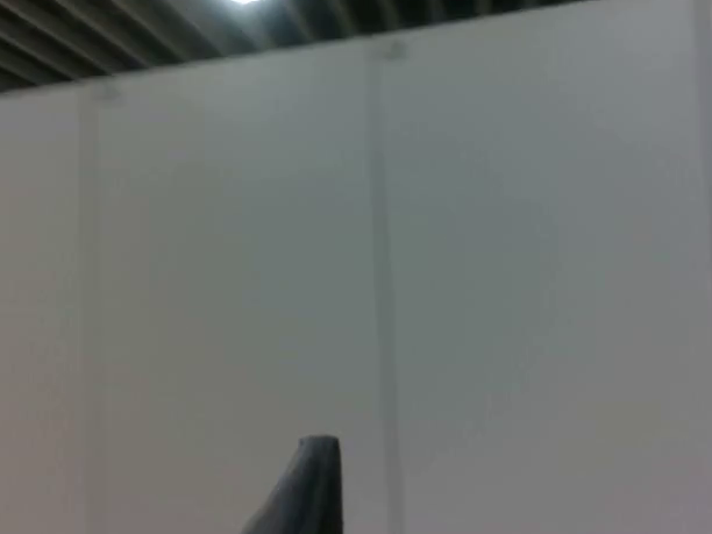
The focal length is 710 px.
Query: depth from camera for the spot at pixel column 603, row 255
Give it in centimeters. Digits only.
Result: 63.0
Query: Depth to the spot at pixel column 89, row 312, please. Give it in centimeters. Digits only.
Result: 76.4
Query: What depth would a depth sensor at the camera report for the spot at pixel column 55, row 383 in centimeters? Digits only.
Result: 76.8
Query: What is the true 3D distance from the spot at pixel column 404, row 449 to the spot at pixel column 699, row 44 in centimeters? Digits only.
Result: 44.2
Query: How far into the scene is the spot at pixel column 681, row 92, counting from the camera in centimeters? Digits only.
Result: 62.5
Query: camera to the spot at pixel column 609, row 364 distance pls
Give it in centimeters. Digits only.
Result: 62.1
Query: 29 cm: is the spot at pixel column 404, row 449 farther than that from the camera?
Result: yep
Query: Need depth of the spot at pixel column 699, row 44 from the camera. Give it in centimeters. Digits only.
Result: 62.4
